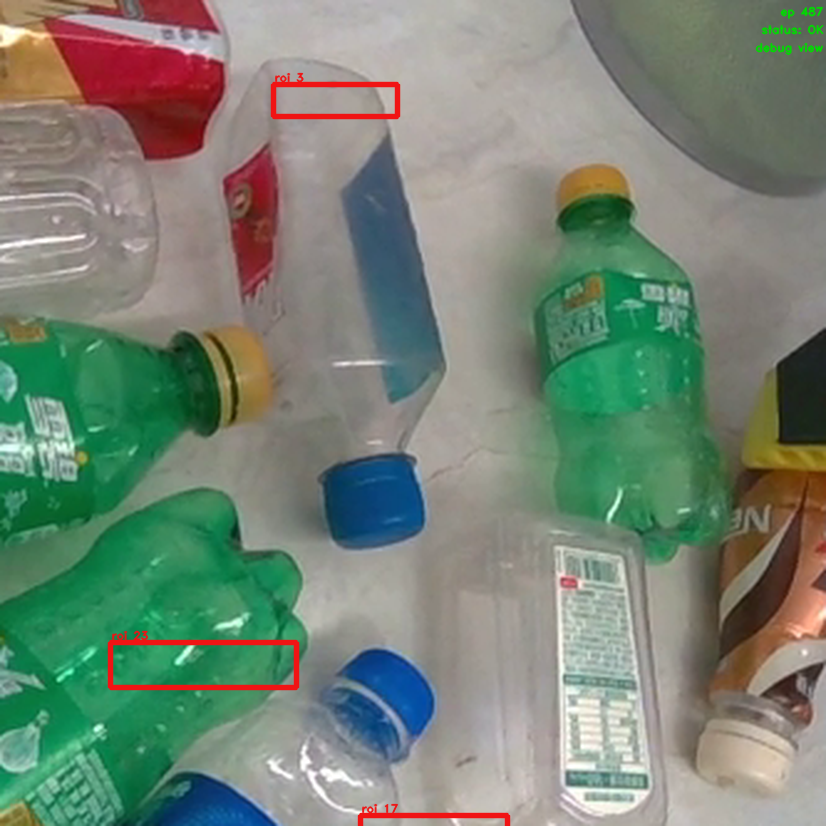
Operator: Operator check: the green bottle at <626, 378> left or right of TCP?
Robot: right
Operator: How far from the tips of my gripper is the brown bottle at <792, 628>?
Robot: 297 millimeters
